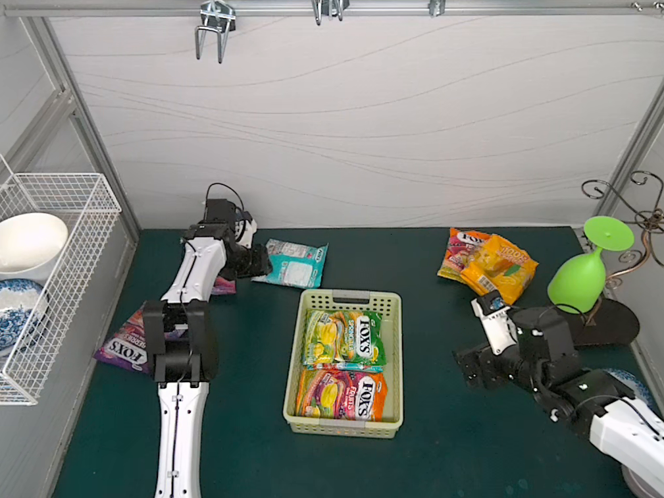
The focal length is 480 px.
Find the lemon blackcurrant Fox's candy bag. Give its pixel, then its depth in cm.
(353, 394), 93.0 cm
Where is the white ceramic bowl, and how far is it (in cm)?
(11, 246), 78.6 cm
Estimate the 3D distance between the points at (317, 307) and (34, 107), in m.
0.657
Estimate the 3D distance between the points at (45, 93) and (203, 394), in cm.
66.8
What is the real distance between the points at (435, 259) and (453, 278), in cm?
6.5
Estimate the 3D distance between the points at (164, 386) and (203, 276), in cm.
17.9
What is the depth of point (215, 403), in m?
0.745
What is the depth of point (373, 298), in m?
1.024
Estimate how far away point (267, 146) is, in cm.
108.3
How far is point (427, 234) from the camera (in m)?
1.232
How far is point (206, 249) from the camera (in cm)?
82.6
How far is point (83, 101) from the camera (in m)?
0.981
